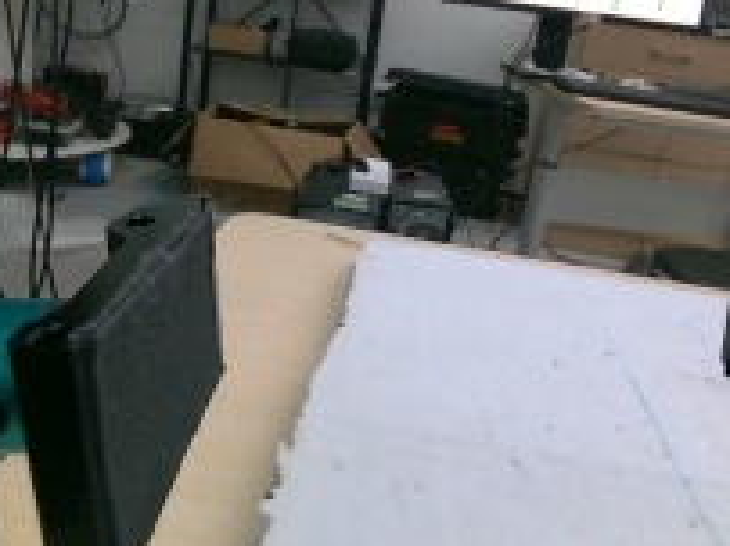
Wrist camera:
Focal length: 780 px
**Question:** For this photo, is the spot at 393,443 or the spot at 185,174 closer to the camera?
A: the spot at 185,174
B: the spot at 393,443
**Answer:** B

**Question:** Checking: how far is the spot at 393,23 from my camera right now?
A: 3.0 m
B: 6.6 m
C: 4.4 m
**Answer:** A

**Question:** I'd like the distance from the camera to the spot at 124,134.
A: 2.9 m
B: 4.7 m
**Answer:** A

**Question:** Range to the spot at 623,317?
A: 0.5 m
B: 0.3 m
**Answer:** A

